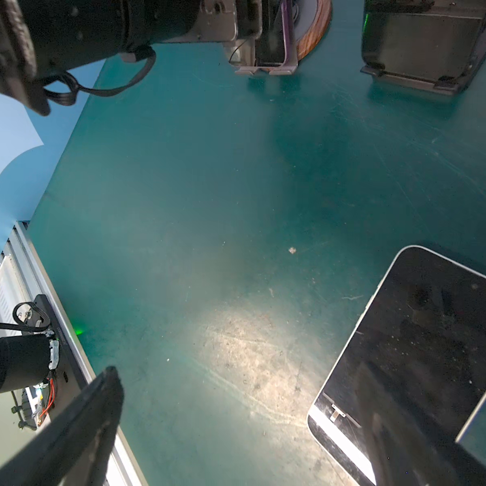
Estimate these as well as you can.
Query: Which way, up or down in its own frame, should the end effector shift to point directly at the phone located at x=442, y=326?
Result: Move down.
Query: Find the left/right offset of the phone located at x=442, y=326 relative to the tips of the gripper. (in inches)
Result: Maybe 5.3 in to the right.
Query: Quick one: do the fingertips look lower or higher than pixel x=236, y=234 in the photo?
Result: In the photo, the fingertips appear lower than pixel x=236, y=234.
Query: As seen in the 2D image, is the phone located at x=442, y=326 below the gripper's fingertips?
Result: No.
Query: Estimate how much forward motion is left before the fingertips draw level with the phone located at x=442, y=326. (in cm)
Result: About 6.8 cm, forward only.
